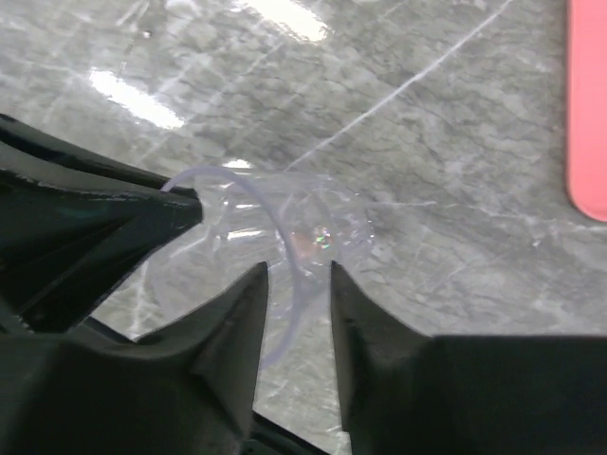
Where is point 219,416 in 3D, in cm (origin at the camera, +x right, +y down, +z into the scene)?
(-1.8, 3.7, 7.1)

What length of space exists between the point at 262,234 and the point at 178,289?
9.9cm

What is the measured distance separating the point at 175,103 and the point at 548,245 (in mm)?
303

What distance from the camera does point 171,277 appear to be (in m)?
0.331

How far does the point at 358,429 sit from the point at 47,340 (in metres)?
0.053

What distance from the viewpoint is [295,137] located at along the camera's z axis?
27.9 cm

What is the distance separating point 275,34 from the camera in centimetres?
25.9

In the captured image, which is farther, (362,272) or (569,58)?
(362,272)

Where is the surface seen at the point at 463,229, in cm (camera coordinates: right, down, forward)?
(11.7, 0.3, 28.5)

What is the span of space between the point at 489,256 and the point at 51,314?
281 mm

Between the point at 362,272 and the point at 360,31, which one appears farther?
the point at 362,272

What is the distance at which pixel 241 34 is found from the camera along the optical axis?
0.262m

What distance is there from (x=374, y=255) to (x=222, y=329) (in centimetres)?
23.0

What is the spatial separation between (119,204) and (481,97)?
0.237 metres

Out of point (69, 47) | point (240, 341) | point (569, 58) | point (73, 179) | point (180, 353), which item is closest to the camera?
point (180, 353)

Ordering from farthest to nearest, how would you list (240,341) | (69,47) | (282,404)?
(282,404) > (69,47) > (240,341)

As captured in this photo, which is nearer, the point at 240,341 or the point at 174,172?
the point at 240,341

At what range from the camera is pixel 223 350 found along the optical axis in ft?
0.242

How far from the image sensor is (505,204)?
0.904 ft

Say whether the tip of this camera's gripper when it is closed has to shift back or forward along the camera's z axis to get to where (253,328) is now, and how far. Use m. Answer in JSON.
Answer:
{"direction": "back", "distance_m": 0.042}

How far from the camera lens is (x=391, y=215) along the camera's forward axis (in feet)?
0.948

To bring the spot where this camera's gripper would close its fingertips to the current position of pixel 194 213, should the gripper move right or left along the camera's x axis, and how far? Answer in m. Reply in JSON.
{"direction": "left", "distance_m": 0.047}

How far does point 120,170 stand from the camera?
142 mm

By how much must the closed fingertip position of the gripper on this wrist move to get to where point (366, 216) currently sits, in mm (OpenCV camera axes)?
(49, -26, 142)

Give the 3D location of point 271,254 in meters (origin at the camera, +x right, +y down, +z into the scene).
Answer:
(-0.032, 0.024, 0.306)

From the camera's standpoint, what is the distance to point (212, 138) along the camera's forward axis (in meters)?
0.287

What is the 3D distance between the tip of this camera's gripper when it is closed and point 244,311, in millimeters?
55
